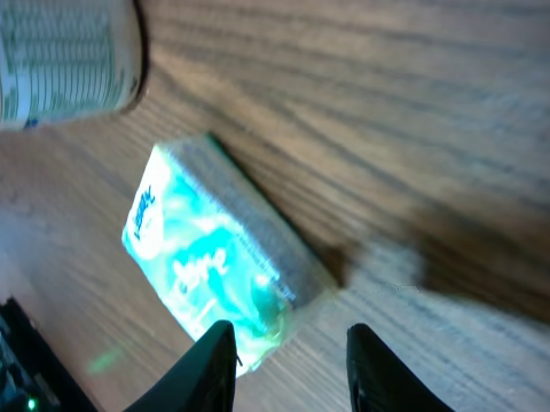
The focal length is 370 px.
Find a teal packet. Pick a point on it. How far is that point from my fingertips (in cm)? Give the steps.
Where the fingertips would meet: at (293, 340), depth ≈ 9.5 cm
Teal packet: at (233, 270), depth ≈ 11.6 cm
Forward = object depth − fingertip depth = 11.6 − 9.5 = 2.1 cm
Right of the fingertips ≈ -1.9 cm
Down from the fingertips ≈ -1.4 cm
Distance = √(forward² + right² + down²) = √(2.1² + (-1.9)² + (-1.4)²) = 3.2 cm
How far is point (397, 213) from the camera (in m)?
0.102
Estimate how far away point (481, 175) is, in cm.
8.6
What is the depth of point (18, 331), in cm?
42.3
